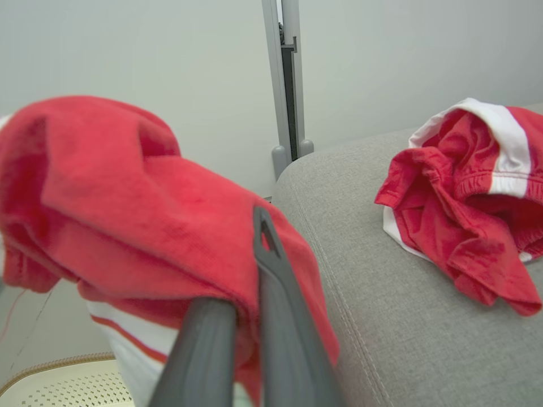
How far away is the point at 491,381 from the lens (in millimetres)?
181

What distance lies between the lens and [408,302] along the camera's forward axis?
23.5cm

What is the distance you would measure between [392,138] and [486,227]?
11.66 inches

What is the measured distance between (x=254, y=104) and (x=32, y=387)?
715 mm

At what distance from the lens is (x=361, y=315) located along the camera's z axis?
9.64 inches

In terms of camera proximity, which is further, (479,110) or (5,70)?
(5,70)

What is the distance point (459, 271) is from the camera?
22.0cm

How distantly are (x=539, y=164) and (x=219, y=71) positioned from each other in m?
0.595

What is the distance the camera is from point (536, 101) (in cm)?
84.8

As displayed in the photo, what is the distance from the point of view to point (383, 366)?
0.212m

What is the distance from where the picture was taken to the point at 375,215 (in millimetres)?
319

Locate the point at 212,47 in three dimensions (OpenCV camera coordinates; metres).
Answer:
(-0.129, -0.343, 0.589)

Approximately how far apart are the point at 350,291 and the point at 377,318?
0.034 metres

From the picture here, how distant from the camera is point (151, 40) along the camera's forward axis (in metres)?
0.553

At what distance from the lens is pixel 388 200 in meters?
0.272

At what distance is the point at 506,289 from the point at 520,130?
110 mm

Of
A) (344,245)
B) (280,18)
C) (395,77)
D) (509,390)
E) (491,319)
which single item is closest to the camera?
(509,390)

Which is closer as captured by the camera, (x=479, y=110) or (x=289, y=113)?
(x=479, y=110)

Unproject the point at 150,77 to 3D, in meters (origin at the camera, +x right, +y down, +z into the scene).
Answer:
(-0.271, -0.283, 0.591)

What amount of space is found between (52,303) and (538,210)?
992 millimetres

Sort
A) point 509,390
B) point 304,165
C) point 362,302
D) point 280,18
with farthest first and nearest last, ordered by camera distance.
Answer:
point 280,18, point 304,165, point 362,302, point 509,390

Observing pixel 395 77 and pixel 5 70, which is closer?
pixel 5 70

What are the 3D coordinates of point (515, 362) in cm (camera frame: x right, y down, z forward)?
(16.2, 10.5, 18.5)
